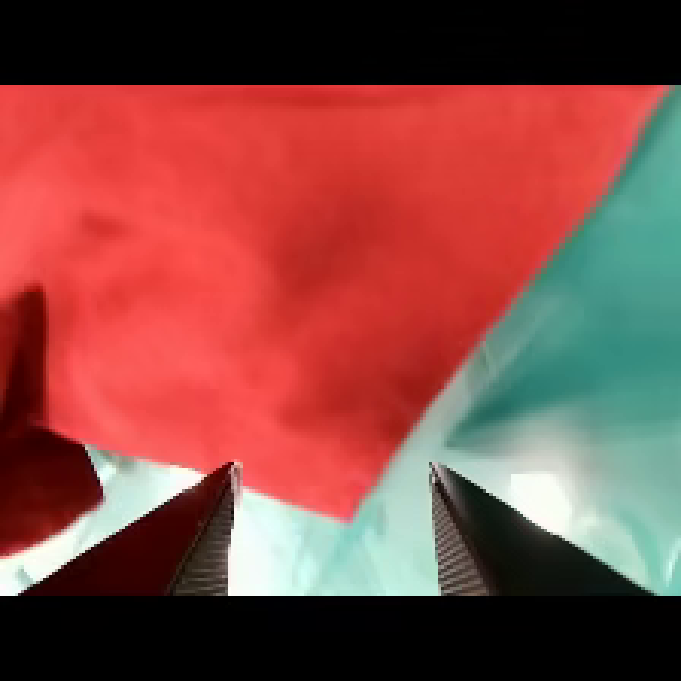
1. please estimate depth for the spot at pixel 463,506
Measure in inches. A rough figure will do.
6 in
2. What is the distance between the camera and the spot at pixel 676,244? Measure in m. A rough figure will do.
0.14 m
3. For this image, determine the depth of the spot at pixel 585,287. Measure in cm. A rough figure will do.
15 cm
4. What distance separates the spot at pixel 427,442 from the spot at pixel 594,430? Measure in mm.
45 mm
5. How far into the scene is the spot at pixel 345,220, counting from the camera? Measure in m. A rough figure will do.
0.15 m
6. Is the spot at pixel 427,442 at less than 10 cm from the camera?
no
